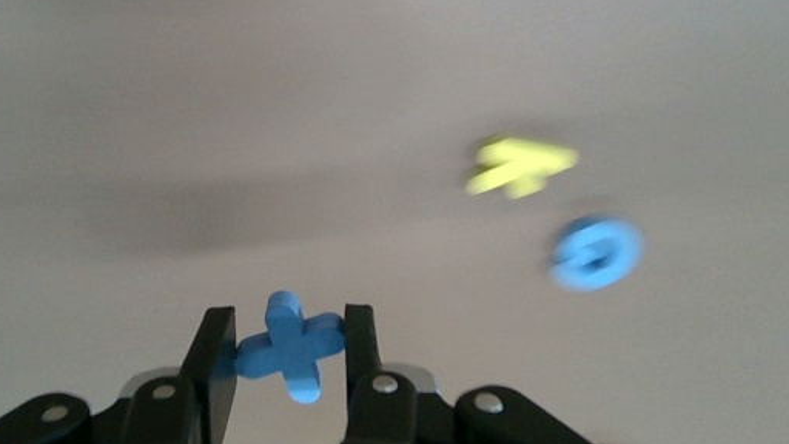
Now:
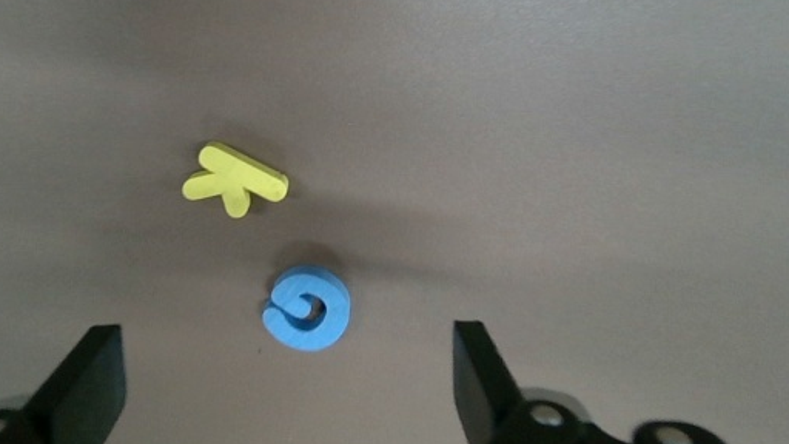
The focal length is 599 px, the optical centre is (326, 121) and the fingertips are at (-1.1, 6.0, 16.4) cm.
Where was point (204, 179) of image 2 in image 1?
[496, 171]
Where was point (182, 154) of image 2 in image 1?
[460, 155]
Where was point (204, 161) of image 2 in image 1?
[489, 155]
